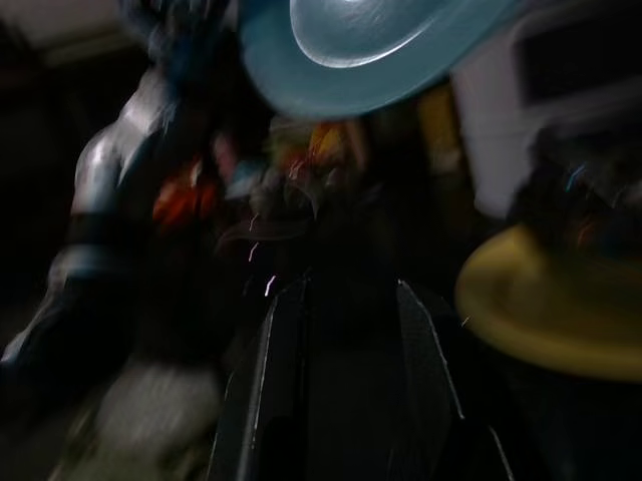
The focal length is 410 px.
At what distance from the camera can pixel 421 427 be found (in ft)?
0.239

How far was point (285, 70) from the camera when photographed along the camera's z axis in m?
0.242

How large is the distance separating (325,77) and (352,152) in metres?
0.593

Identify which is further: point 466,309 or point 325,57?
point 466,309

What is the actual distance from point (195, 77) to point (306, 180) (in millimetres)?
581

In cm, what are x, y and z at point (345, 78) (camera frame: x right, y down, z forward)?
(1.2, -7.9, 21.0)

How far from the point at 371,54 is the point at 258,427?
0.190 metres

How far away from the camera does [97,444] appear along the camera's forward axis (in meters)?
0.954

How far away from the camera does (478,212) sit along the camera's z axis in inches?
19.99

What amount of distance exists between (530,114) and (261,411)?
1.411ft

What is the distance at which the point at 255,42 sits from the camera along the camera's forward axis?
26.5 cm

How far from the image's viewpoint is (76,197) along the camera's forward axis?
1.039 feet

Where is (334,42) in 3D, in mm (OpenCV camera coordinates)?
(6, -105, 225)

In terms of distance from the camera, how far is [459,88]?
474 mm

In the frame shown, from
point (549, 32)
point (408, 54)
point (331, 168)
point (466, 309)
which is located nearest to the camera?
point (408, 54)

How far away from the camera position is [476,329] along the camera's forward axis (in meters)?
0.270

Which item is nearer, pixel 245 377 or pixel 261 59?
pixel 245 377

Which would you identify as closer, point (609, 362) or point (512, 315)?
point (609, 362)

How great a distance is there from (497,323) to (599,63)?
0.902ft

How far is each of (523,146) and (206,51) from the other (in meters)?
0.326

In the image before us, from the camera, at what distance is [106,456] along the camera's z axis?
918mm

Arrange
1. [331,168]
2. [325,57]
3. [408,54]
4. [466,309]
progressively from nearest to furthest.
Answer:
1. [408,54]
2. [325,57]
3. [466,309]
4. [331,168]

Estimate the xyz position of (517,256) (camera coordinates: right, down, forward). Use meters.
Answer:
(0.170, 0.025, 0.345)
